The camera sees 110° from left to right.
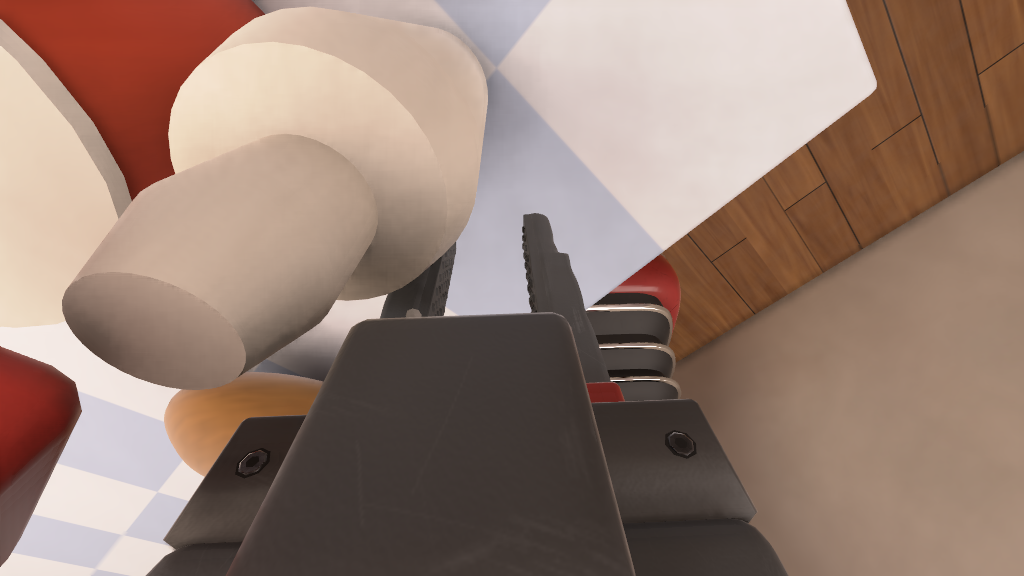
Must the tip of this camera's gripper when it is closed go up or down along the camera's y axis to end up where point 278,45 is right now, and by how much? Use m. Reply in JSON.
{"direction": "up", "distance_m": 0.017}

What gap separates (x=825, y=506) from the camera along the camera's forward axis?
2.914 feet

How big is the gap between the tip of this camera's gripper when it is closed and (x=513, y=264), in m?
0.128

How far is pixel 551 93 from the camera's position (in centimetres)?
22.5

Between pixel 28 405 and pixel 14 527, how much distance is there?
2.5 cm

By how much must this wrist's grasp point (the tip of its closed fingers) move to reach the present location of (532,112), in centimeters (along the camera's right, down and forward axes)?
(2.4, -8.6, 6.4)

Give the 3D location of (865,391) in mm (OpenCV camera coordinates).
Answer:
(934, 273, 955)

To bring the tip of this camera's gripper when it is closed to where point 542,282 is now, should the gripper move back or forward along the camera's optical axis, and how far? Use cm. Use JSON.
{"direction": "back", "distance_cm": 5.1}

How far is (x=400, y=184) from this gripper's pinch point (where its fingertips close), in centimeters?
9.2

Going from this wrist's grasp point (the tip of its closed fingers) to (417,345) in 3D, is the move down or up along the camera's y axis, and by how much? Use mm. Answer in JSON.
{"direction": "down", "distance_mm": 33}

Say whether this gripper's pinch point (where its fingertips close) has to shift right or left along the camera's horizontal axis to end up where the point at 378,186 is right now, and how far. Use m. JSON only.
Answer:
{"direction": "left", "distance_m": 0.017}

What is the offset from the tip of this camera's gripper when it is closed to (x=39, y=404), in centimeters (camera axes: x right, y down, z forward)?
(-3.2, 3.6, -13.4)

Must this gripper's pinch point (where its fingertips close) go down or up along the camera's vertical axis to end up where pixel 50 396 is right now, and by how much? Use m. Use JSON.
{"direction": "down", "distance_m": 0.036}

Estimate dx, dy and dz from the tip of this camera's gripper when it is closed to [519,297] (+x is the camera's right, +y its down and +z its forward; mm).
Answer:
(17, 34, 147)

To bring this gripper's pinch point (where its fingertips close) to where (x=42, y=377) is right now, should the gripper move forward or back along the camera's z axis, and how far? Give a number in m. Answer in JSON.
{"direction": "back", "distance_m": 0.133}

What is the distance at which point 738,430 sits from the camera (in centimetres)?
112.6

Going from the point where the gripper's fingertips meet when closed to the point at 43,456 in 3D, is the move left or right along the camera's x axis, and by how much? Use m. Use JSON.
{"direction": "left", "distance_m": 0.033}

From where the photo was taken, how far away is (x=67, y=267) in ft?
0.385
